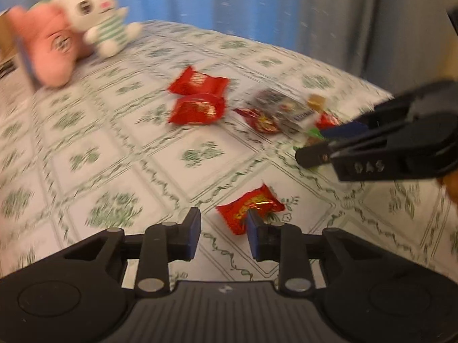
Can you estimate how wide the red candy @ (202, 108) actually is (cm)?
About 3.2 cm, judging by the image.
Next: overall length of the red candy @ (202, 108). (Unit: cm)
About 5.5 cm.
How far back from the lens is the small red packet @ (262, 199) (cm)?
It's roughly 19.1 cm from the lens.
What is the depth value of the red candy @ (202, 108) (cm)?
25.9 cm or so.
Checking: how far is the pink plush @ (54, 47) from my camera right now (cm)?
The pink plush @ (54, 47) sits about 36.6 cm away.
